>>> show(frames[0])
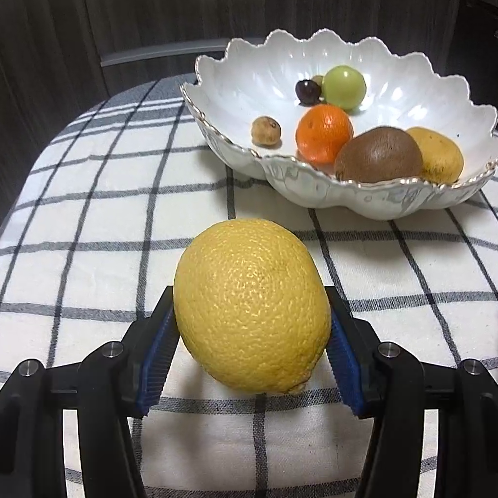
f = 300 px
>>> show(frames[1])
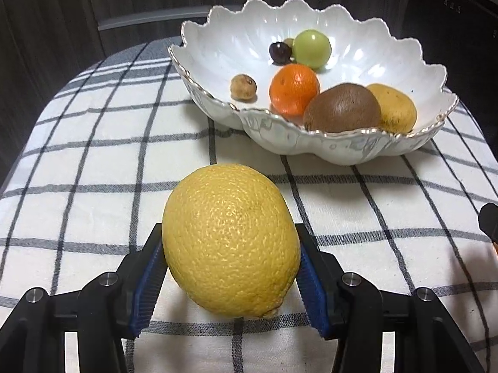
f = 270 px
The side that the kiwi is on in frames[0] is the right.
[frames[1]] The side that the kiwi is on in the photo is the right.
